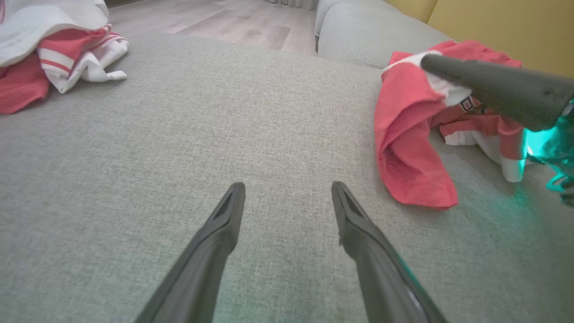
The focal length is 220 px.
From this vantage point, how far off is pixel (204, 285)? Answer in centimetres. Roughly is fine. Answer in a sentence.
The estimated depth of pixel (204, 285) from the camera is 6 centimetres.
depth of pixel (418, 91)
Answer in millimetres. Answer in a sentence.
From the viewpoint of this photo, pixel (418, 91) is 136 millimetres away.
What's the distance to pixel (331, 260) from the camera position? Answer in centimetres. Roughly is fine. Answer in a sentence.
The distance from the camera to pixel (331, 260) is 12 centimetres.
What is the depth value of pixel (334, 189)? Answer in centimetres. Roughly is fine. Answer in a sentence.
Seen from the camera, pixel (334, 189) lies at a depth of 10 centimetres.
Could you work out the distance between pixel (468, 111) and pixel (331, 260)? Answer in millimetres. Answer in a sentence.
A straight line from pixel (468, 111) to pixel (331, 260) would be 173 millimetres long.
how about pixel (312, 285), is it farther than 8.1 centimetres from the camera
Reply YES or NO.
YES
